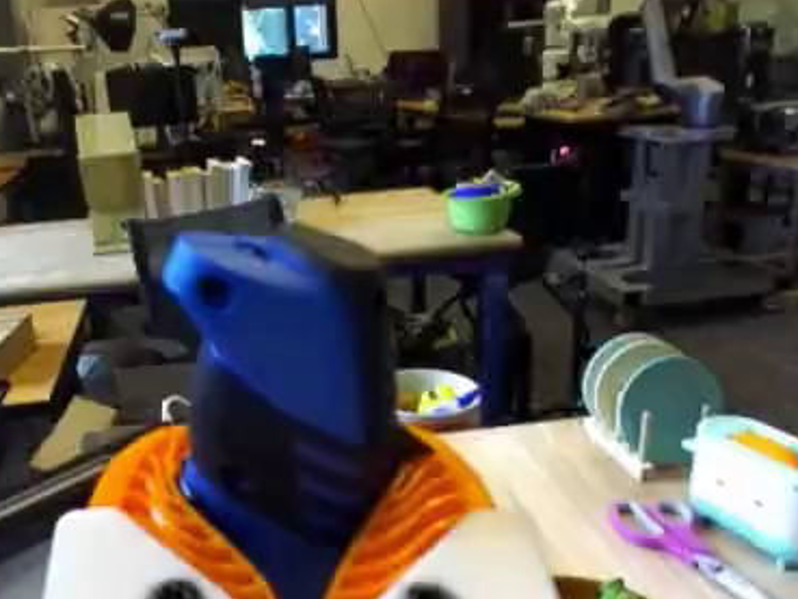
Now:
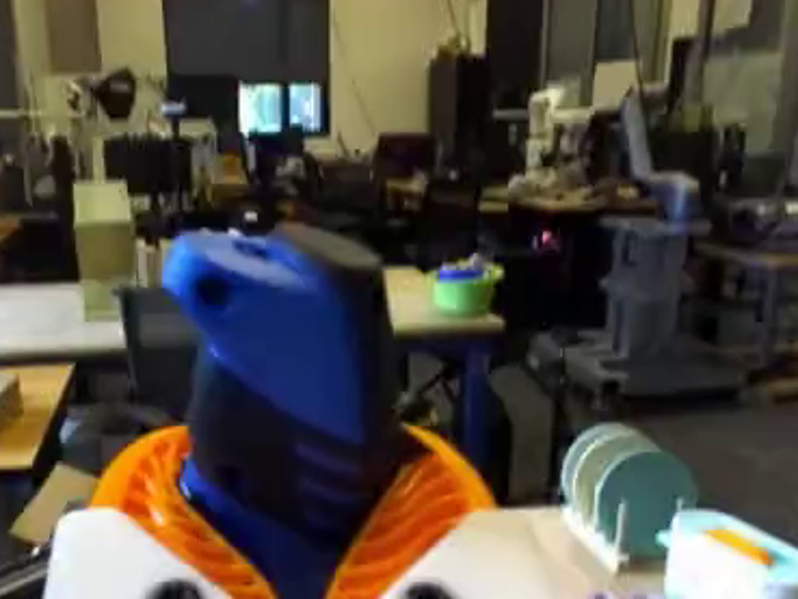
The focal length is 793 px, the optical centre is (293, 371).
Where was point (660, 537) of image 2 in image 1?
[685, 443]
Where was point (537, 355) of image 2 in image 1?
[556, 271]
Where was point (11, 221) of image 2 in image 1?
[17, 159]
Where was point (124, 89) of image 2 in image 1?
[124, 19]
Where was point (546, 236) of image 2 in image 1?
[564, 149]
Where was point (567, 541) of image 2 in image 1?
[589, 449]
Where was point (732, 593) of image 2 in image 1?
[760, 496]
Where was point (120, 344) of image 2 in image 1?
[131, 279]
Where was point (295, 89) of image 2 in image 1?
[299, 10]
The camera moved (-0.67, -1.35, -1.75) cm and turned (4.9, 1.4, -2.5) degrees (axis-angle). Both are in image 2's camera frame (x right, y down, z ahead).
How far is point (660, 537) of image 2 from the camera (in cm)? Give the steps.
Match in image 1: (685, 443)
Lens distortion: small
Without the rotation = (685, 443) rotated by (-4.9, -1.4, 2.5) degrees = (661, 528)
Shift in y = 528 − 537 = -9 px, too small to triangulate
Estimated depth ≈ 86.2 cm
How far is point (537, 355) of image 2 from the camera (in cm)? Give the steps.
Match in image 1: (556, 271)
Lens distortion: small
Without the rotation = (556, 271) rotated by (-4.9, -1.4, 2.5) degrees = (536, 351)
Shift in y = 351 − 355 = -4 px, too small to triangulate
Estimated depth ≈ 342.6 cm
